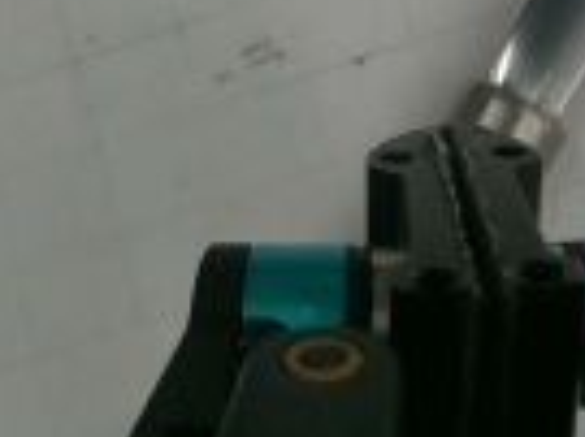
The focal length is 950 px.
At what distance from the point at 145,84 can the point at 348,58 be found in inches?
1.74

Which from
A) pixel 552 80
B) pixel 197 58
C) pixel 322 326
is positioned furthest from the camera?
pixel 197 58

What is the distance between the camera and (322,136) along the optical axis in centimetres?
19.6

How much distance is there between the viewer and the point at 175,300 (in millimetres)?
198

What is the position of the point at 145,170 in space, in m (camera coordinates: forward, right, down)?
(0.202, -0.031, -0.010)

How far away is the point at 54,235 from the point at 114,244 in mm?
14

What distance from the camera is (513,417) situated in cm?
7.4

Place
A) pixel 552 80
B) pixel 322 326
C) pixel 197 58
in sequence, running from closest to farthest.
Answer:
pixel 322 326 → pixel 552 80 → pixel 197 58

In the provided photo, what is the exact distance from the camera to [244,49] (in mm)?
200

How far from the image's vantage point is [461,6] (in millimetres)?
194

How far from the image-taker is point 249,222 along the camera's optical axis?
0.646 ft

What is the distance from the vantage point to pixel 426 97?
19.4 centimetres

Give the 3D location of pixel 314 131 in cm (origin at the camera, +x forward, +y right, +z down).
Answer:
(19.6, 0.5, -1.8)

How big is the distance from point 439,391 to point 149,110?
0.460 ft

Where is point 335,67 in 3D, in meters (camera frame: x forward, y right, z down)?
(0.197, 0.009, -0.032)

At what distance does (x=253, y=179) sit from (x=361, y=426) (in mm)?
140

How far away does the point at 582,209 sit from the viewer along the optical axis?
18.6cm

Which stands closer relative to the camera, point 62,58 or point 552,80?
point 552,80

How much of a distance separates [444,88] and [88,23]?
79mm

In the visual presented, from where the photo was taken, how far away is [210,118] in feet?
0.657

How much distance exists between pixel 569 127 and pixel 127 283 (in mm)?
97

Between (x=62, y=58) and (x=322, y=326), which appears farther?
(x=62, y=58)
